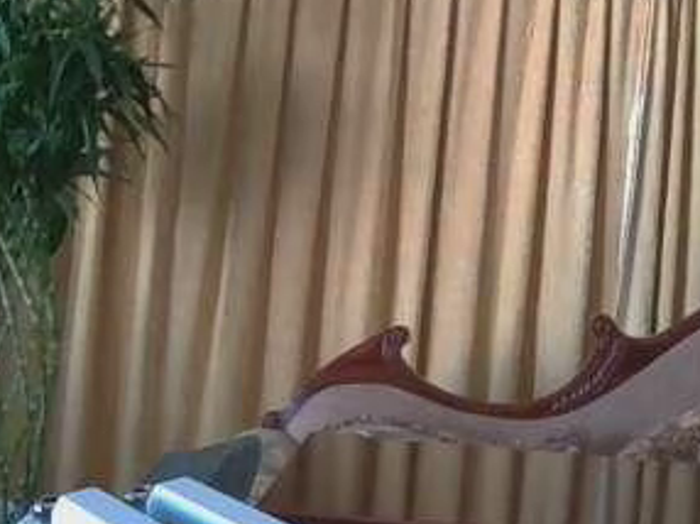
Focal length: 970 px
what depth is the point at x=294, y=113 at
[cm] 320.9 centimeters
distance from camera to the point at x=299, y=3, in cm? 320.7 centimeters
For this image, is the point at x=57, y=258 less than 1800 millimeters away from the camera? no
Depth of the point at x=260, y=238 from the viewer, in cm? 321.9 centimeters
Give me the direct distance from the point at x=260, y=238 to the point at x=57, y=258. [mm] 654 millimeters
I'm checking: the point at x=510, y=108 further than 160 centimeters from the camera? yes
